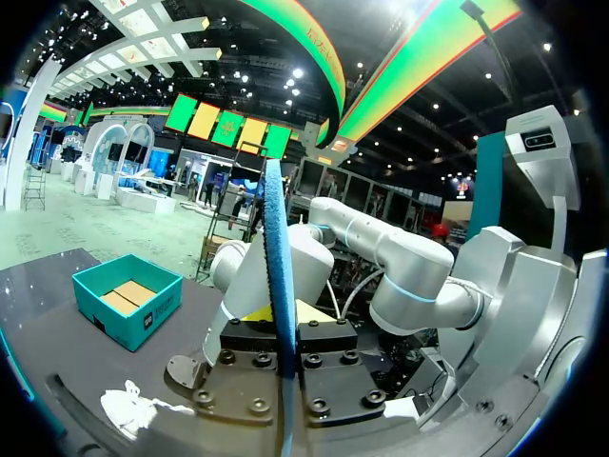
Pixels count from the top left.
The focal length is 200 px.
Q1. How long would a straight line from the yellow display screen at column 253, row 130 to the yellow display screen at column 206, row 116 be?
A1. roughly 190.4 cm

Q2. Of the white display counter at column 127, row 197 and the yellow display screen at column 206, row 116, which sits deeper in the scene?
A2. the yellow display screen

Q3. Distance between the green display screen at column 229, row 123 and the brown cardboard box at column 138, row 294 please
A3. roughly 724.0 cm

